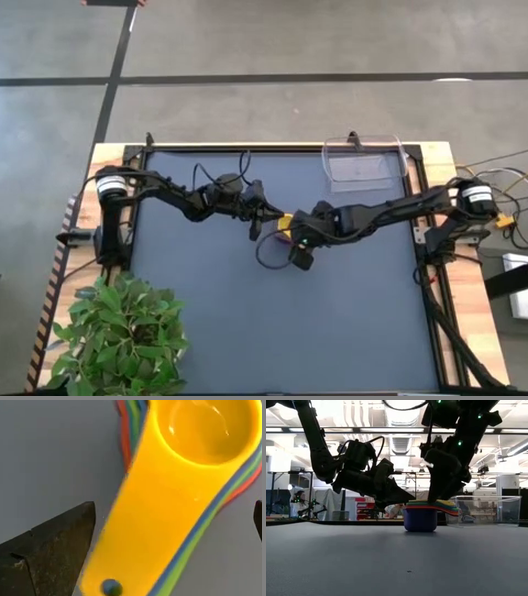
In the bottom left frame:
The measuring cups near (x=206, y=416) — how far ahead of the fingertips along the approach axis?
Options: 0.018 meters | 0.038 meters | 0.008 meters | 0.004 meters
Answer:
0.018 meters
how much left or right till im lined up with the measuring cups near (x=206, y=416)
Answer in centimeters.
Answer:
Right 1.2 centimeters
